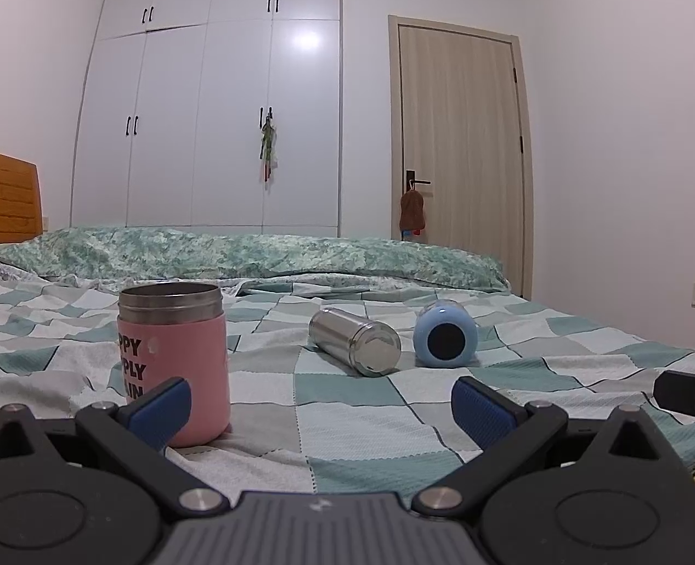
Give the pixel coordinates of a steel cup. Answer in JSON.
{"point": [354, 340]}
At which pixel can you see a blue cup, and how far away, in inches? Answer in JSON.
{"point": [444, 334], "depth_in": 18.5}
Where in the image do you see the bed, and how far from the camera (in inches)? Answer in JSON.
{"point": [367, 424], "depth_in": 12.1}
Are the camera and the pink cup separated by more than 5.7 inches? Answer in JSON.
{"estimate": true}
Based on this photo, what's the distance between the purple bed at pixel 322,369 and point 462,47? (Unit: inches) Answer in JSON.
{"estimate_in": null}
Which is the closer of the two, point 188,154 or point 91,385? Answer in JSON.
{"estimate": "point 91,385"}
